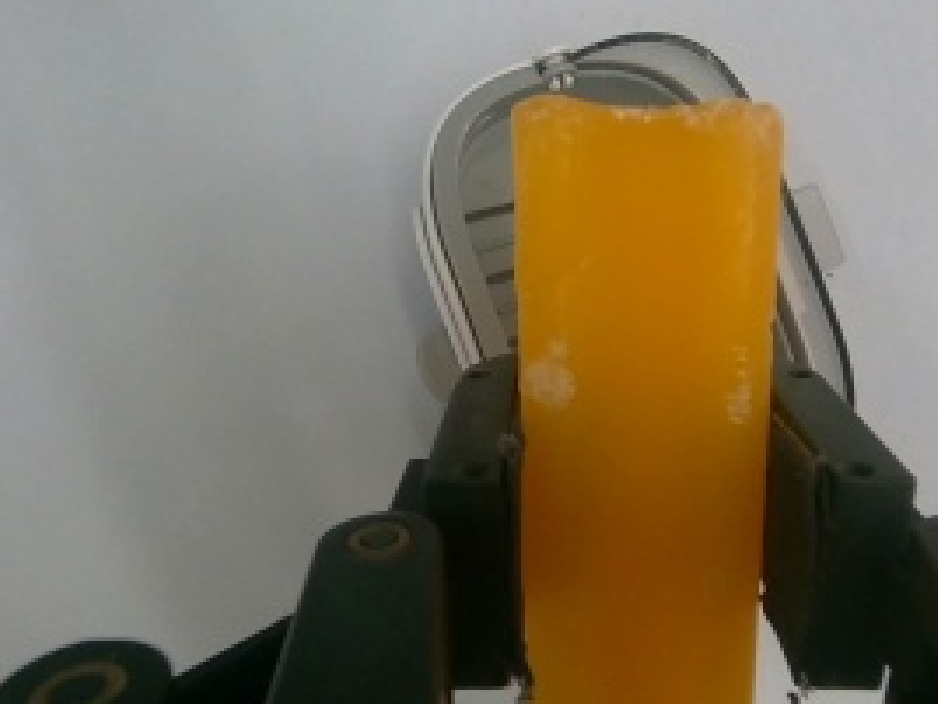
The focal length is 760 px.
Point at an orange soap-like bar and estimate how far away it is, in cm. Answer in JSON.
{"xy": [677, 432], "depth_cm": 8.2}
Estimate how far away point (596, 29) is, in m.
0.236
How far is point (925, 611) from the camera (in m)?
0.068
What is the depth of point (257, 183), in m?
0.224
